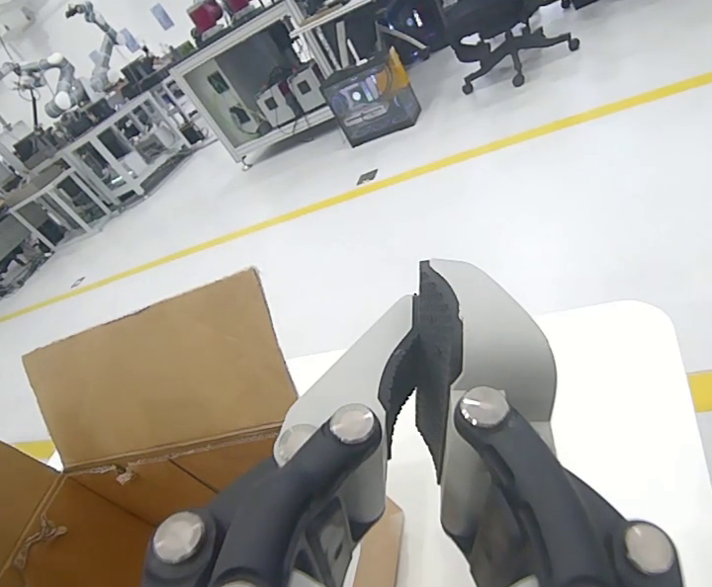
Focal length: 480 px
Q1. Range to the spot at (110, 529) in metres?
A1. 0.50 m

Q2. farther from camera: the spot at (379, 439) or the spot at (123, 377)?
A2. The spot at (123, 377)

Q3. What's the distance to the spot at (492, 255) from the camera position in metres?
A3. 1.63 m

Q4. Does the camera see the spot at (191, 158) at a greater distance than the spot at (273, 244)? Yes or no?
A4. Yes

